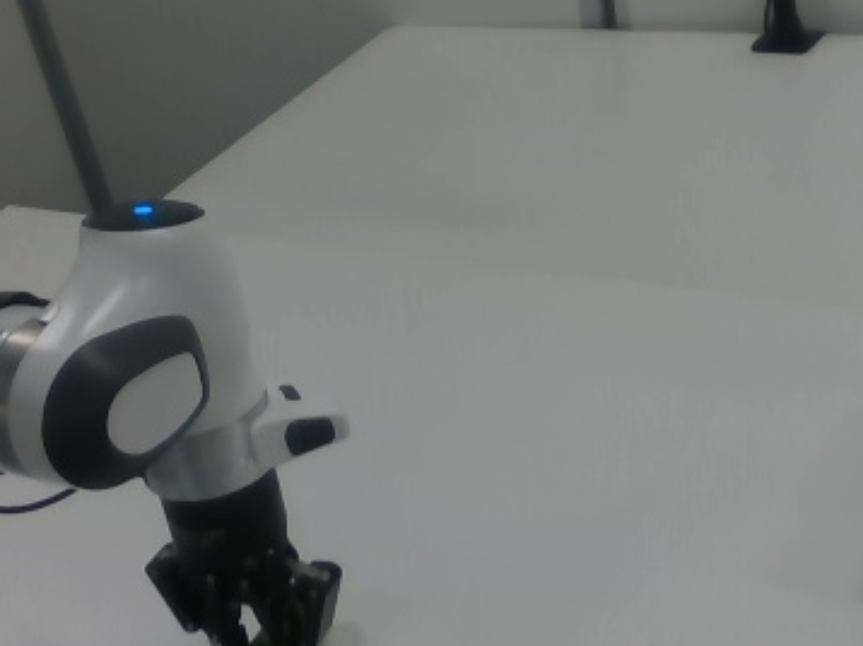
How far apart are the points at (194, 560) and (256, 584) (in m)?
0.048
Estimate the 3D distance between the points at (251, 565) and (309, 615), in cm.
5.0
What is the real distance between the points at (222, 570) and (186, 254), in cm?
23.8
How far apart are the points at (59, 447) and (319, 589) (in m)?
0.229
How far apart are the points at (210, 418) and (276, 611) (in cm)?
16.8
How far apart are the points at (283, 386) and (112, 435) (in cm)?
16.9
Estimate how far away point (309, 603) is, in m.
0.943
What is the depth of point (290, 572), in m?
0.947
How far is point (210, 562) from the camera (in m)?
0.921
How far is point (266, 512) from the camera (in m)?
0.925
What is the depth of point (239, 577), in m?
0.947
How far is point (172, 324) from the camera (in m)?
0.818
